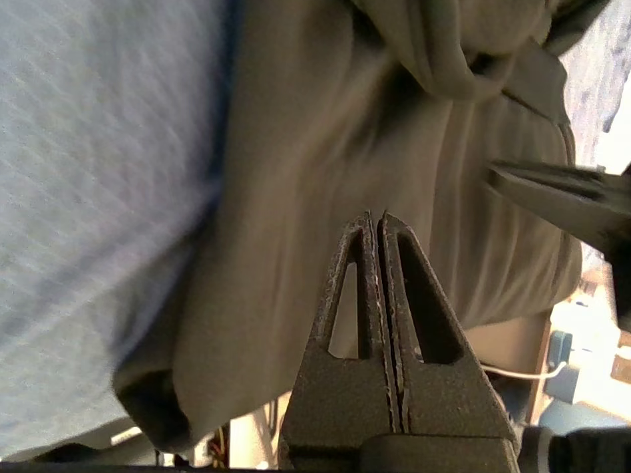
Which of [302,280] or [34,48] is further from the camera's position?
[302,280]

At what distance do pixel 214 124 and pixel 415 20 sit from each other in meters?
0.10

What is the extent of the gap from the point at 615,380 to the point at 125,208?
1375 millimetres

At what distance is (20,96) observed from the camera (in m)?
0.14

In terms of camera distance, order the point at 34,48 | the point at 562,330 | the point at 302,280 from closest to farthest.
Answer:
the point at 34,48 → the point at 302,280 → the point at 562,330

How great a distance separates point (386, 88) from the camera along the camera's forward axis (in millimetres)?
227

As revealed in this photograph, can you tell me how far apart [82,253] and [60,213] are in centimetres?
1.7

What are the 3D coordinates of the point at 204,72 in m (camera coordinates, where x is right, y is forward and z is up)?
(-0.047, 0.189, 0.070)

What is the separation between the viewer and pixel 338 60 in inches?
7.50

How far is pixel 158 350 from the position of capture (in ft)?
0.61

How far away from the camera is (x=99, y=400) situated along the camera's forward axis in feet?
0.64

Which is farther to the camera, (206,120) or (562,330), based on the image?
(562,330)

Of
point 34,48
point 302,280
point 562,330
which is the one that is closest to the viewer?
point 34,48

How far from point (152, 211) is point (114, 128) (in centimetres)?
3.5

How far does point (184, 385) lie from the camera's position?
17.2 centimetres

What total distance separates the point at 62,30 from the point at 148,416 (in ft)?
0.48

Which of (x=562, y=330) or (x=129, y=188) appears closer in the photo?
(x=129, y=188)

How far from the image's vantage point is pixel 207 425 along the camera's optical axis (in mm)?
178

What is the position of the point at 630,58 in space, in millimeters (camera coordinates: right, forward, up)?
(597, 796, 337)

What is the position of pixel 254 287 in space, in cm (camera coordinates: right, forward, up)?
(-2.5, 18.2, -2.1)

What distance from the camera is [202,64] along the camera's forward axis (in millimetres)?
188

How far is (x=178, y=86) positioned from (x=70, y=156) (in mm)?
51

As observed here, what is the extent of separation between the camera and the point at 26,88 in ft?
0.46
